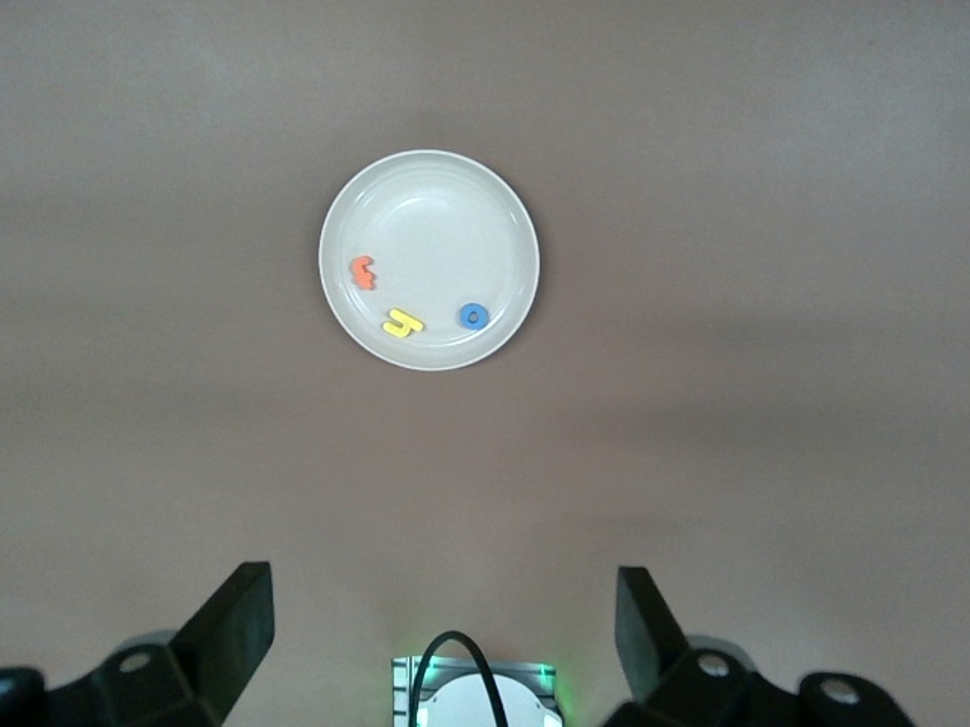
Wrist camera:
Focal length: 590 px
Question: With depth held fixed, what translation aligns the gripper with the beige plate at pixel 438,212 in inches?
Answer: left: 1.2 in; up: 6.1 in

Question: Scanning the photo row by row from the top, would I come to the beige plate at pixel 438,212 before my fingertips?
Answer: yes

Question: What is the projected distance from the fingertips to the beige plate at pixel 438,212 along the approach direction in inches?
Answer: approx. 15.4 in

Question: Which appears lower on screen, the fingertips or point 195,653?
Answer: point 195,653

